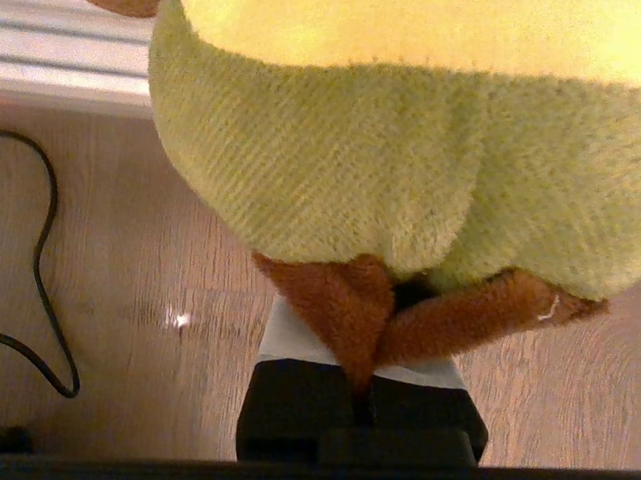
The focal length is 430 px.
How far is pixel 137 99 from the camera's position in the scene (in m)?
0.508

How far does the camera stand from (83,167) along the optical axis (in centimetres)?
55.6

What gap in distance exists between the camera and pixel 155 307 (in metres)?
0.564

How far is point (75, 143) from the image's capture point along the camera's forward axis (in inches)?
21.88

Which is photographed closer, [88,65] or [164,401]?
[88,65]

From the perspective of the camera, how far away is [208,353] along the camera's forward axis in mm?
571

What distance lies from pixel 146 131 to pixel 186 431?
40.8 cm

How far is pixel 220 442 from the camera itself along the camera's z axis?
57.0 centimetres

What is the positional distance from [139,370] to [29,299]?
0.571ft

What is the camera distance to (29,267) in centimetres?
54.6

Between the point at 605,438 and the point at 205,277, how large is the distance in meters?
0.616

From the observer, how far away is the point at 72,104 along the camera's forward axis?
1.779ft

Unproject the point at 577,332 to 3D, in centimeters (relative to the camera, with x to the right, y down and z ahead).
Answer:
(36.8, 13.3, 63.0)

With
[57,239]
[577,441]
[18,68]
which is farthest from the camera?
[577,441]

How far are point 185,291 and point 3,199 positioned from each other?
271mm

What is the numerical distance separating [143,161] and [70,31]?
0.561ft

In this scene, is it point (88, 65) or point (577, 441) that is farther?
point (577, 441)

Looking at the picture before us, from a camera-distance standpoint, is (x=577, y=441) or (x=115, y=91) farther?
(x=577, y=441)

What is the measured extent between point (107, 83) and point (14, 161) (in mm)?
181

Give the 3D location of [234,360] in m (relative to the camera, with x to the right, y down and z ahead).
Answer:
(-0.118, 0.163, 0.574)

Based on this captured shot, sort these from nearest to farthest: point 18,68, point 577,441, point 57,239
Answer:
point 18,68
point 57,239
point 577,441

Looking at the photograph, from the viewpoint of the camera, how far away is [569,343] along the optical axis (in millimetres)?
629

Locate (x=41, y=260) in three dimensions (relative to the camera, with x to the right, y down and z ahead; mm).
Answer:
(-371, 27, 548)
